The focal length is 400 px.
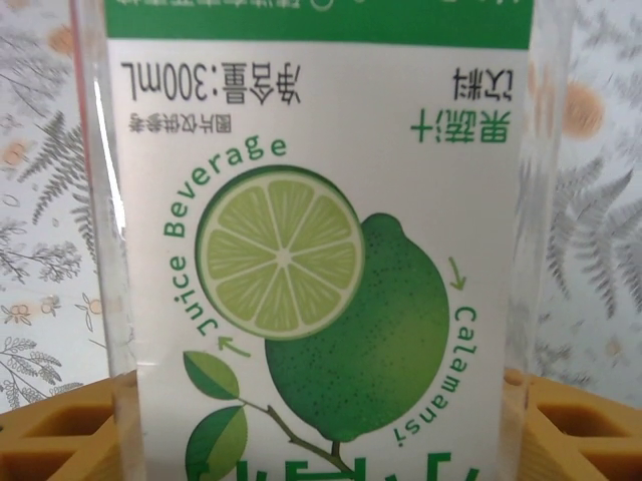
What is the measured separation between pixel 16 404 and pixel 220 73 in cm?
25.1

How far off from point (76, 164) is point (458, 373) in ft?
0.846

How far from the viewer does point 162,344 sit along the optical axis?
0.053 metres

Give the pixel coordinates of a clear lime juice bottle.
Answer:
(311,251)

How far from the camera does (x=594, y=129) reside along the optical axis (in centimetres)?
26.9

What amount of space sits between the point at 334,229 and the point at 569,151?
0.276m

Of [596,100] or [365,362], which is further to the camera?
[596,100]

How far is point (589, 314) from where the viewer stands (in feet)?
0.805

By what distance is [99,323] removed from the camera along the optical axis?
224 mm

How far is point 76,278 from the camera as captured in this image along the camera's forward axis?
8.94 inches

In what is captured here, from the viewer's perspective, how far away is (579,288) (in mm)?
248

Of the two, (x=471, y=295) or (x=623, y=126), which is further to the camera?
(x=623, y=126)

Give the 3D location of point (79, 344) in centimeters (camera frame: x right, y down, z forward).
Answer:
(-13.7, 5.9, 22.1)

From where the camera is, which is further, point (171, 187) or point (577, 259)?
point (577, 259)

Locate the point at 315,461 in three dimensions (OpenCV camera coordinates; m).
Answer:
(-0.001, 0.032, 0.056)

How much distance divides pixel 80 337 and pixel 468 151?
0.240 meters

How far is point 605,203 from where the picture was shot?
0.260 meters

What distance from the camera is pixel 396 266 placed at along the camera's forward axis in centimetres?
5.3
